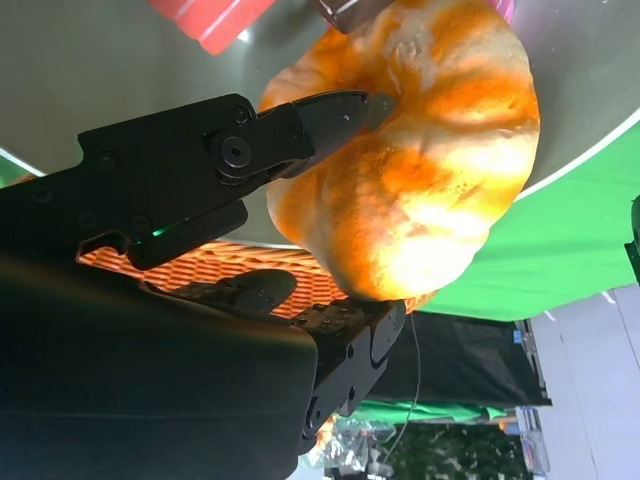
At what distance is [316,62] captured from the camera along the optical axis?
128mm

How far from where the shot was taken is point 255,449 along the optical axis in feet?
0.222

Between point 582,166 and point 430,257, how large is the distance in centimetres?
21.8

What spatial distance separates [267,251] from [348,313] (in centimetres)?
10.1

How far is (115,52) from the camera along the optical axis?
6.40 inches

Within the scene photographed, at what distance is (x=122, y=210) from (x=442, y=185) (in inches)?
3.29

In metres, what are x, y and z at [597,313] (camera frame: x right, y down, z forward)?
(1.592, 0.435, 2.243)

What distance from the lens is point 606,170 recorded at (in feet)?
0.904

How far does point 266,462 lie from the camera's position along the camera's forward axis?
0.230 ft

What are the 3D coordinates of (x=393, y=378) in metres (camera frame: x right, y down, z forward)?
(0.156, 0.318, 0.884)

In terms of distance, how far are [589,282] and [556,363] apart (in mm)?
2348

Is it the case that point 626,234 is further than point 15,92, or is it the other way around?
point 626,234

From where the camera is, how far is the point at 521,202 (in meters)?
0.312

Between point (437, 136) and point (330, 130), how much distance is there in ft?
0.111

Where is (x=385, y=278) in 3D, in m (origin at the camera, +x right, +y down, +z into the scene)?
(0.018, 0.012, 0.118)

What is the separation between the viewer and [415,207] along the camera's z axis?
11.6 cm

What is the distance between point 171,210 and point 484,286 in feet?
1.509

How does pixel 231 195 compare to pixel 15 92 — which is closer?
pixel 231 195

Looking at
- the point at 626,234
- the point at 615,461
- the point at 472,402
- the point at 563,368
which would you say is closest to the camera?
the point at 626,234

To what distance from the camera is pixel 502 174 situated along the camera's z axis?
0.370ft

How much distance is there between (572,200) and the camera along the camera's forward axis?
1.016 feet

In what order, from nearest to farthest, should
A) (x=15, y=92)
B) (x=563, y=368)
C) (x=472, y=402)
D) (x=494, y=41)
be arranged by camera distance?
(x=494, y=41)
(x=15, y=92)
(x=472, y=402)
(x=563, y=368)

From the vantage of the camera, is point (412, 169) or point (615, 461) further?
point (615, 461)
